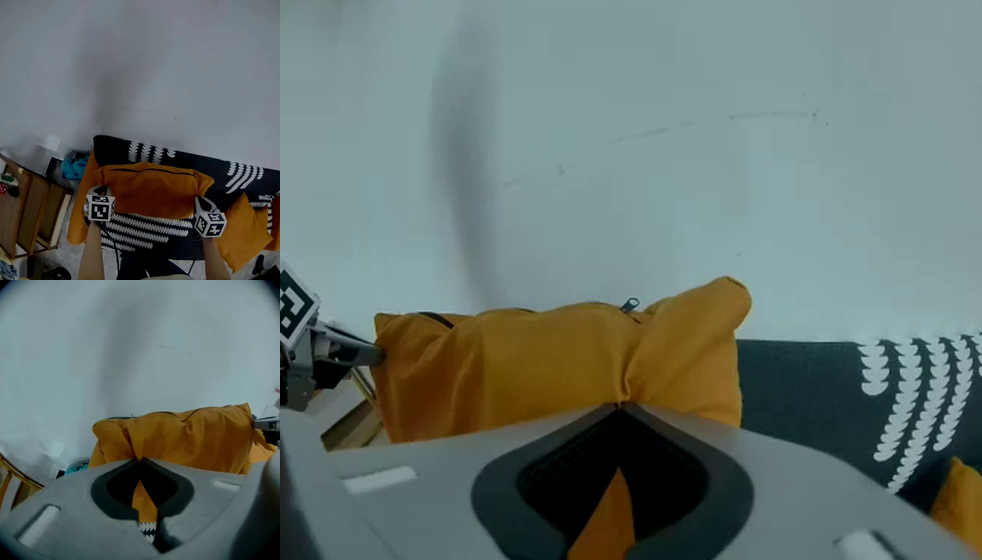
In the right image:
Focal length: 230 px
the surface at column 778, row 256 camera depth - 25.8 centimetres.
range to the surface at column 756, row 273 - 27.5 centimetres.
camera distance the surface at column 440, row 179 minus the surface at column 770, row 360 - 11.9 centimetres.
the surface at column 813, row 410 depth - 22.8 centimetres.
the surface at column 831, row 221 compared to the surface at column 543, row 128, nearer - The surface at column 831, row 221.
